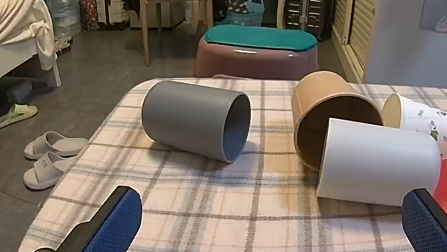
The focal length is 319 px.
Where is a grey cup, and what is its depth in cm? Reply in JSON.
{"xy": [196, 119], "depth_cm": 29.8}
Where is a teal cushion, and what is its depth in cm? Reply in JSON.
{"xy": [260, 38], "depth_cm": 86.7}
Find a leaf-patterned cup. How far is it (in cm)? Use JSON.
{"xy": [425, 123], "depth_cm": 30.3}
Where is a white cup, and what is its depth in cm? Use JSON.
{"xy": [379, 162], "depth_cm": 24.3}
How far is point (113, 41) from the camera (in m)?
2.298
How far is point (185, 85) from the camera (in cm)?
32.8
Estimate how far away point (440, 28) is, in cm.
122.9
